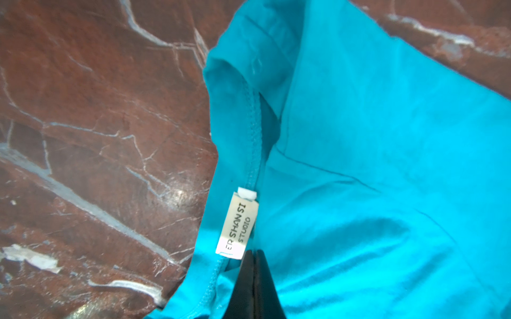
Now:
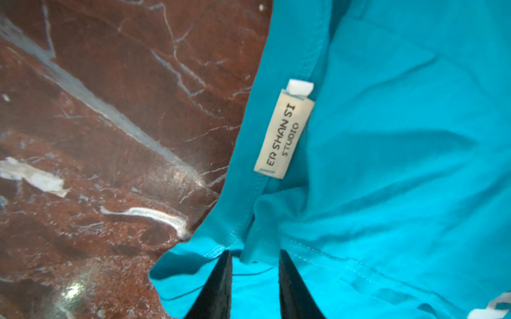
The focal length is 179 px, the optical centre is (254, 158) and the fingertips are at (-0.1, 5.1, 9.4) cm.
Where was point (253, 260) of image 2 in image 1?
out of view
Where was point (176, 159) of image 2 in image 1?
[150, 242]
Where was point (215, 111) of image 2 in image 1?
[180, 207]
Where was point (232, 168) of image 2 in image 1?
[198, 250]
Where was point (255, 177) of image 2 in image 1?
[217, 258]
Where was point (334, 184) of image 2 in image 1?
[285, 265]
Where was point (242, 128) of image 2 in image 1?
[203, 220]
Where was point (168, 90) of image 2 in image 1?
[140, 193]
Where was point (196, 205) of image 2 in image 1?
[169, 278]
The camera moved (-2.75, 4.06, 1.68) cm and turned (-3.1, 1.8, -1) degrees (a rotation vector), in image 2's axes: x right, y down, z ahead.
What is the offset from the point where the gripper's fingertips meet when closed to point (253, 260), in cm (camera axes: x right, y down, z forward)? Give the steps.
Match in image 1: out of view, so can't triangulate
Depth ≈ 10.1 cm
Right of the camera ≈ -0.1 cm
Down from the camera ≈ 5.3 cm
Offset = (right, down, depth) - fingertips = (-0.1, 5.3, 10.1) - (-0.1, 5.1, 9.4) = (0.0, 0.2, 0.7) cm
Between the fingers? maybe
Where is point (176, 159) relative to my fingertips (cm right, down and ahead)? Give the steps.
Match in image 1: (150, 242)
Lens distortion: small
Corrected for the turn = (150, 242) rotated by (3.1, -1.8, 1) degrees = (144, 230)
Parallax in y = 230 - 159 = 71 px
Pixels from centre = 230 - 158 = 72 px
Depth = (focal length · move down - pixels from centre · move ahead) / parallax = (179 · 4.06 - 72 · 1.68) / 71 = (726.74 - 120.96) / 71 = 605.78 / 71 = 8.5 cm
Right of the camera = (x - centre x) · depth / focal length = (176 - 254) · 8.5 / 179 = -3.7 cm
Down from the camera = (y - centre y) · depth / focal length = (159 - 158) · 8.5 / 179 = 0.0 cm
Offset = (right, down, depth) - fingertips = (-3.7, 0.0, 8.5) - (-0.1, 5.1, 9.4) = (-3.6, -5.1, -0.9) cm
Between the fingers? no
